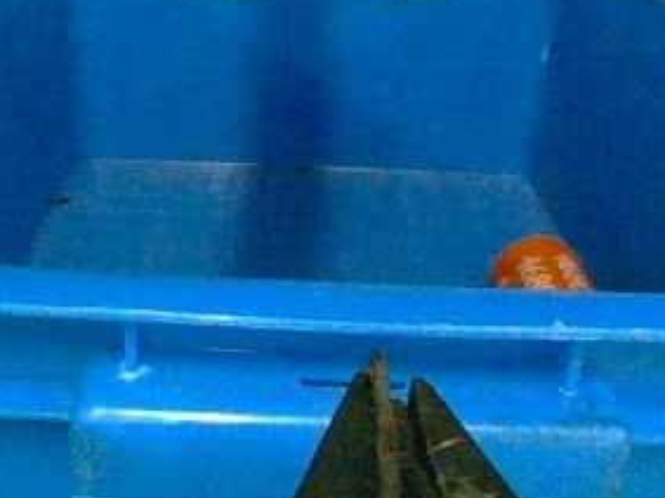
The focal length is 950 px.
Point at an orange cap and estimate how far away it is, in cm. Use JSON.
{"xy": [538, 265], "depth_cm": 42.1}
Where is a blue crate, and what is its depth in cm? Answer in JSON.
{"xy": [213, 300], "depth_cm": 17.3}
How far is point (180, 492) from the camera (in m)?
0.181
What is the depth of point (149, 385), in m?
0.178
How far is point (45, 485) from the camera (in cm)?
19.7
